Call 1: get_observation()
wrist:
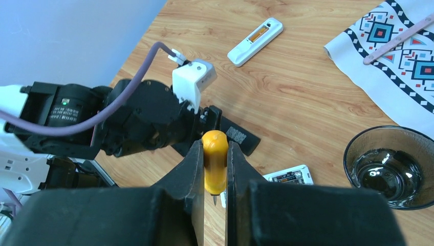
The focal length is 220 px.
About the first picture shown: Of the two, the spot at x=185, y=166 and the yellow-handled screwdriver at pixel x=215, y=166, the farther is the yellow-handled screwdriver at pixel x=215, y=166.
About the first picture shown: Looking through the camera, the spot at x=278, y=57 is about 45.7 cm away.
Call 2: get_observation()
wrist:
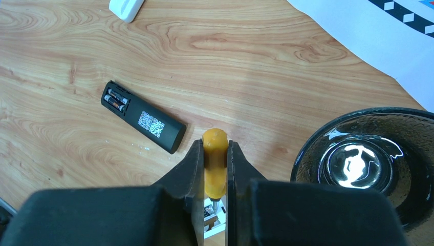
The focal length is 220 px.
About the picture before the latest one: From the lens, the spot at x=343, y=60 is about 38.0 cm away.
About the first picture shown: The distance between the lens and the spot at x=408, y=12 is 35.8 cm.
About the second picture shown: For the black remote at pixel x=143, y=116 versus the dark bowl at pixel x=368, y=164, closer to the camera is the dark bowl.
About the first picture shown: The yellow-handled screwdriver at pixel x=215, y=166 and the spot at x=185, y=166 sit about 3.5 cm from each other.
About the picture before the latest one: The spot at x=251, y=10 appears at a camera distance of 55.2 cm.
